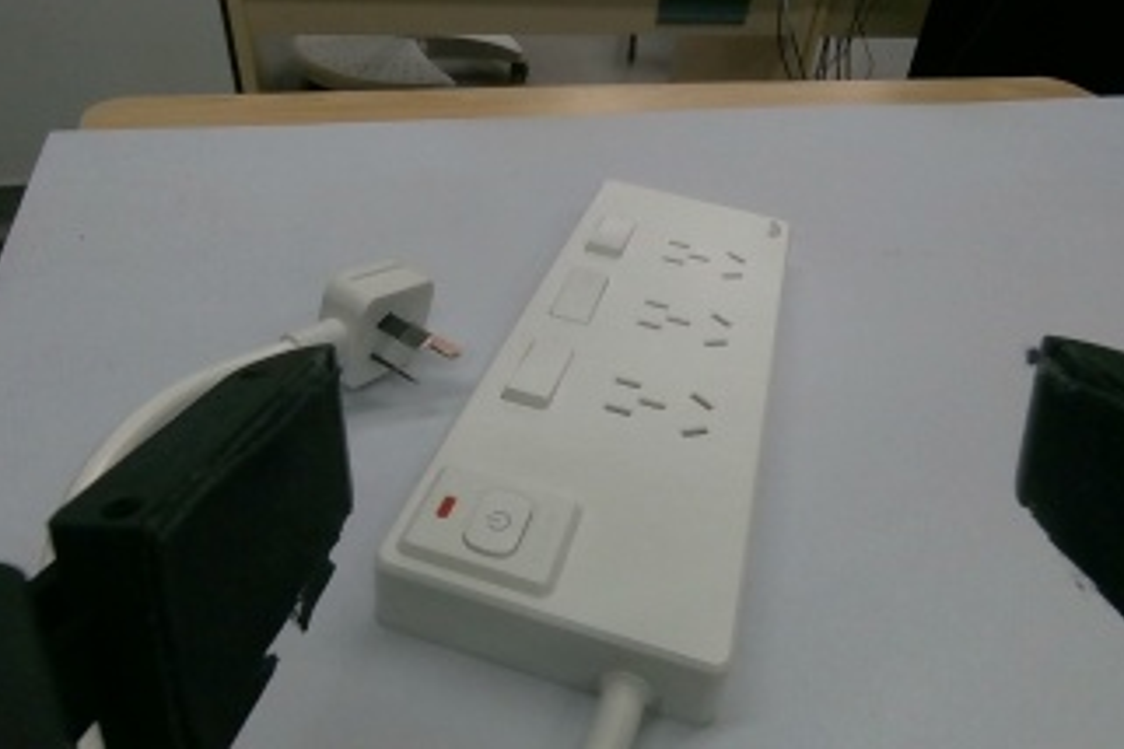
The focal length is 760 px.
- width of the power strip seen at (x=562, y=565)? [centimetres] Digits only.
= 8.3
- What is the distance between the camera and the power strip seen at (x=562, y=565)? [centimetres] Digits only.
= 18.1
